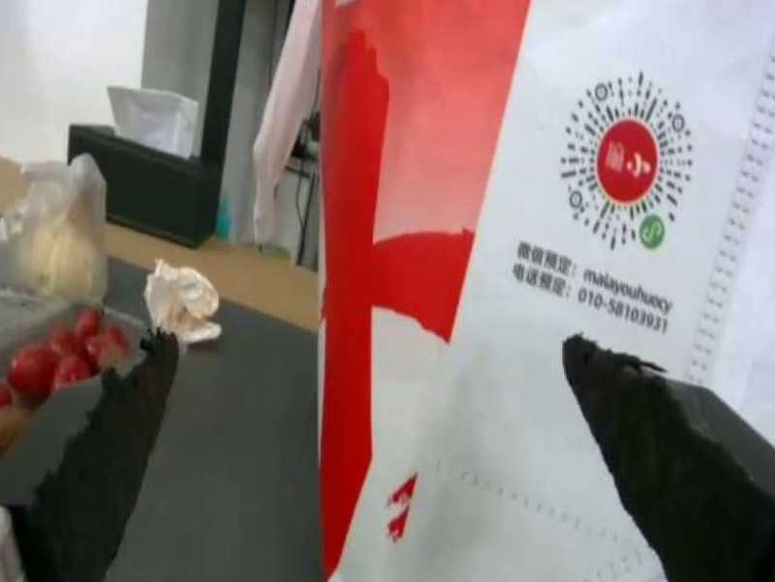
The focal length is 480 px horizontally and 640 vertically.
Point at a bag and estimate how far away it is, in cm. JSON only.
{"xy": [546, 166], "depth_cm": 16.6}
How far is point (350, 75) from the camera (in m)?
0.226
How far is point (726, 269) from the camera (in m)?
0.164
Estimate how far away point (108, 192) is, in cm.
71.2
